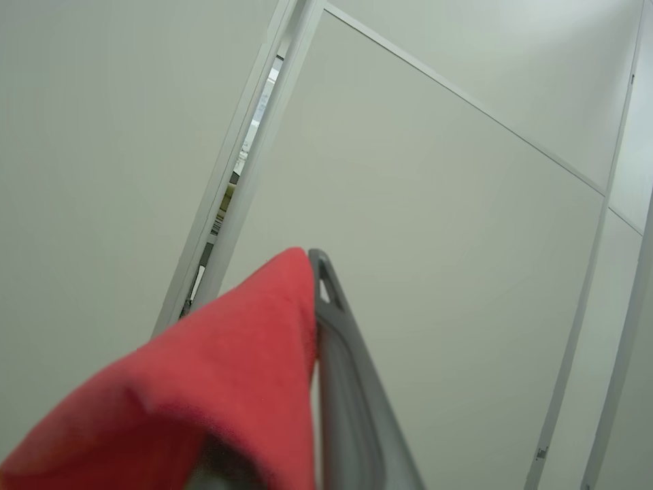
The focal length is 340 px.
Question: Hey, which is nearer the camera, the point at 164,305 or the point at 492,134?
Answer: The point at 164,305

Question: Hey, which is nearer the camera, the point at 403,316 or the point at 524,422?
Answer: The point at 403,316

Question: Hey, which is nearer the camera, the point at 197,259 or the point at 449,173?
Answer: The point at 197,259

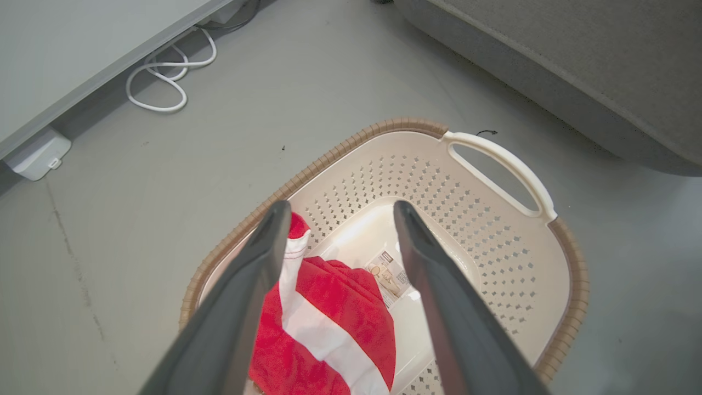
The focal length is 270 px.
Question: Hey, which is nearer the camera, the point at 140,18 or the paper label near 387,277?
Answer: The paper label near 387,277

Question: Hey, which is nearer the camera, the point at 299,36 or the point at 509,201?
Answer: The point at 509,201

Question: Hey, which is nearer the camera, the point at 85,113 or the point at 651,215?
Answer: The point at 651,215

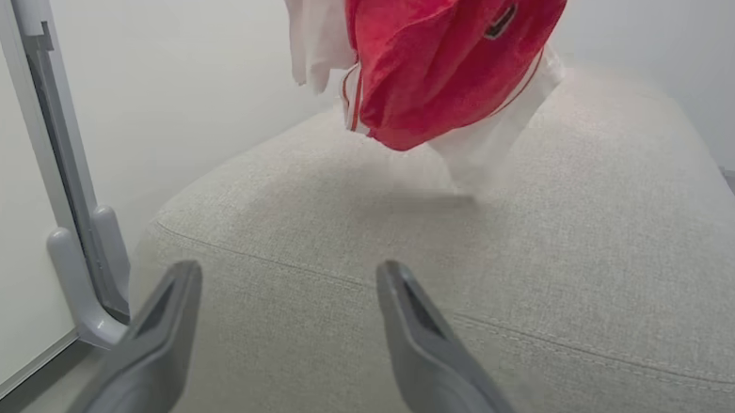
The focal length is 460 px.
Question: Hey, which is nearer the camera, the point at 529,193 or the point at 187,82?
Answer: The point at 529,193

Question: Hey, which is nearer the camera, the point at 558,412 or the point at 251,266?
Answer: The point at 558,412

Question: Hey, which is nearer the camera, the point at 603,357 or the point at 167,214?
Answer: The point at 603,357

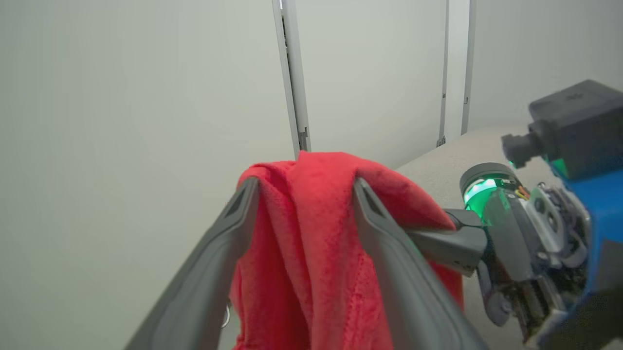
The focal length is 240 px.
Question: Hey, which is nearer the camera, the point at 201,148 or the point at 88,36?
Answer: The point at 88,36

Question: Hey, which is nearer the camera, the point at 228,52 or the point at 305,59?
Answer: The point at 228,52

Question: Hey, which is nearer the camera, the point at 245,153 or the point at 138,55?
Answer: The point at 138,55

